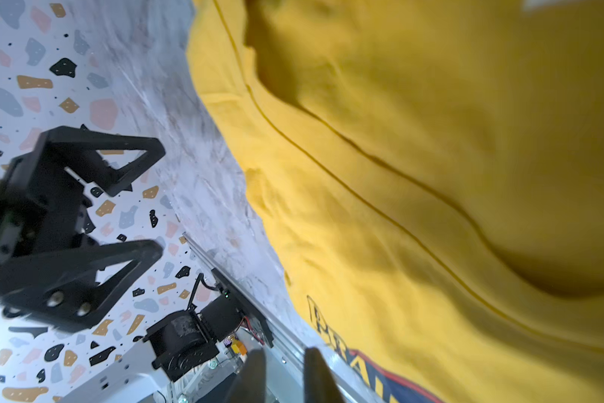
Do you know how far the fingertips are from the yellow shirt at (437, 188)? Reply in plain English.
The yellow shirt at (437, 188) sits 76 mm from the gripper's fingertips.

